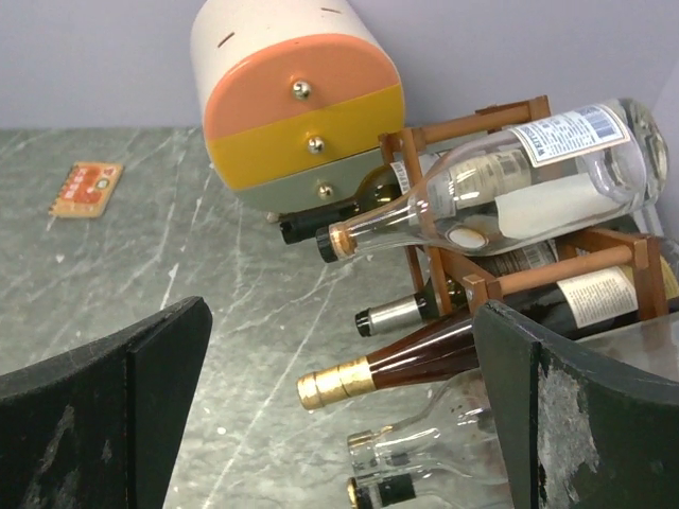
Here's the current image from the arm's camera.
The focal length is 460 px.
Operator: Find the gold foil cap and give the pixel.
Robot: (336, 384)
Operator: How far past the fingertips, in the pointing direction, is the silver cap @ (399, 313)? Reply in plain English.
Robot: 18.2 cm from the fingertips.
